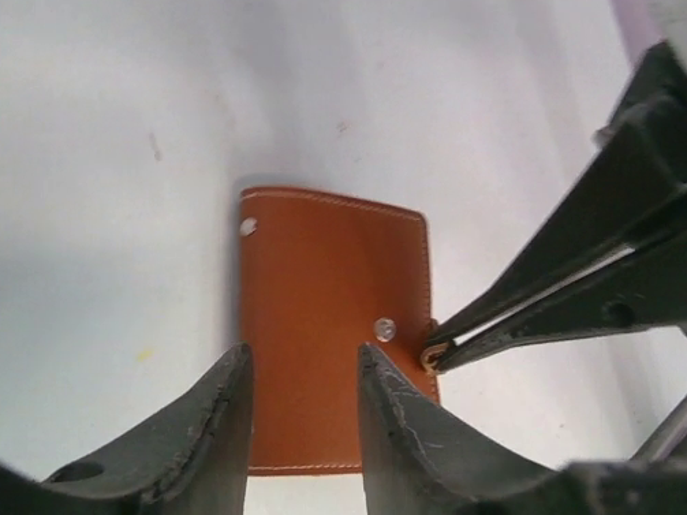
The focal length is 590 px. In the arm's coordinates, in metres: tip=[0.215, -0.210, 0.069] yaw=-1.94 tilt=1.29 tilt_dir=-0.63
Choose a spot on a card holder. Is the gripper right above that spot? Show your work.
Card holder: at (329, 286)
Going straight down, the gripper lands at: (304, 357)
Gap right in the image ~ 0.044 m
Gap up in the image ~ 0.038 m
Image right, in the arm's axes = (cos(yaw), sin(yaw)) = (cos(-1.94), sin(-1.94)) = (-0.361, -0.933)
Image up, in the arm's axes = (-sin(yaw), cos(yaw)) = (0.933, -0.361)
Move = gap right * image right + gap up * image up = 0.044 * (-0.361, -0.933) + 0.038 * (0.933, -0.361) = (0.020, -0.055) m
Target = tip + move = (0.215, -0.210) + (0.020, -0.055) = (0.235, -0.265) m
Length of the move = sqrt(0.020**2 + (-0.055)**2) = 0.059 m
Lined up (within 0.02 m)? 0.059 >= 0.02, so no
